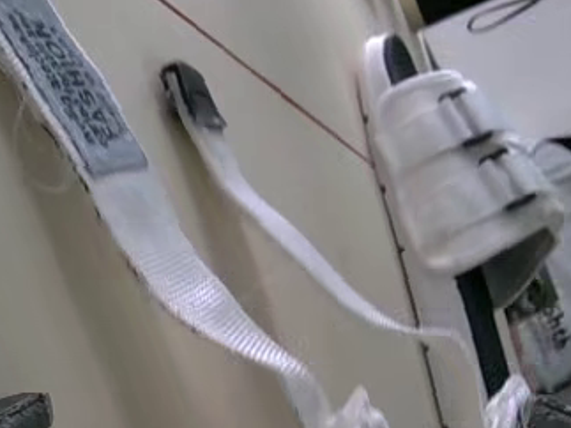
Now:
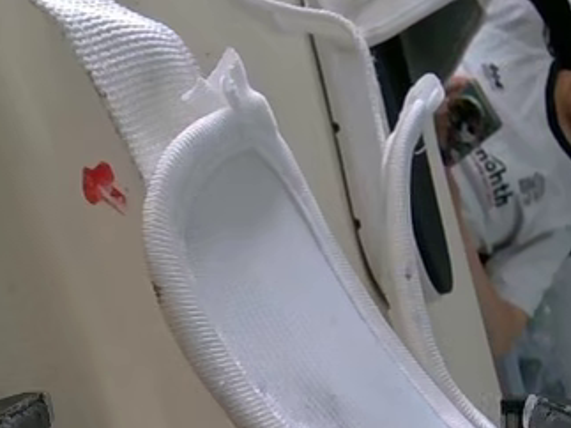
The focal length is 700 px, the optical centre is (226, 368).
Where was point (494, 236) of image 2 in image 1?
[554, 377]
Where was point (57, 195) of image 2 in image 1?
out of view
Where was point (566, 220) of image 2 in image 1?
out of view
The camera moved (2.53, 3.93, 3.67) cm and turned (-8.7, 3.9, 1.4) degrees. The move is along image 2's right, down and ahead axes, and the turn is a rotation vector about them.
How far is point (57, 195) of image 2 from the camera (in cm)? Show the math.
Same point in image 1: out of view, so can't triangulate
Depth ≈ 12.5 cm
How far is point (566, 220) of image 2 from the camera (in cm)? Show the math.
Same point in image 1: out of view, so can't triangulate
Depth ≈ 109.3 cm
